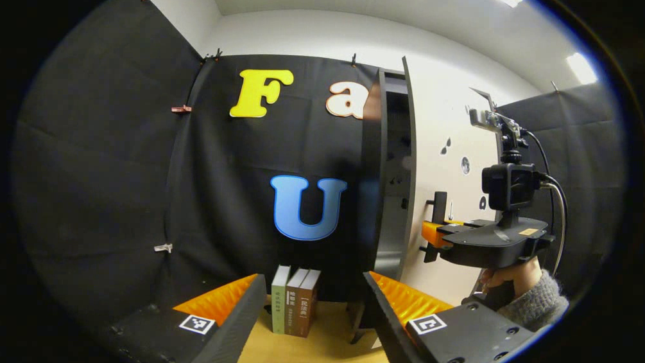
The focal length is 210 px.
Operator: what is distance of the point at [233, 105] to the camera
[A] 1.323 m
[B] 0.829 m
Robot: B
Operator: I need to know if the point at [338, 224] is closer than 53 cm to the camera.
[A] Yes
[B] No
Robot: B
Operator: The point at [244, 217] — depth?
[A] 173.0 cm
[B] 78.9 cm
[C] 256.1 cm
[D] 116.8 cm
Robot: B
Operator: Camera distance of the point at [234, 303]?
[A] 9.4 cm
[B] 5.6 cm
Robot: A
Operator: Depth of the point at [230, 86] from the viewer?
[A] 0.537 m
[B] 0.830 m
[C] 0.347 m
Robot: B
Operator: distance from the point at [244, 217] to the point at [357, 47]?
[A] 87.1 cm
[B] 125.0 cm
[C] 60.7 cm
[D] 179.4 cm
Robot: B
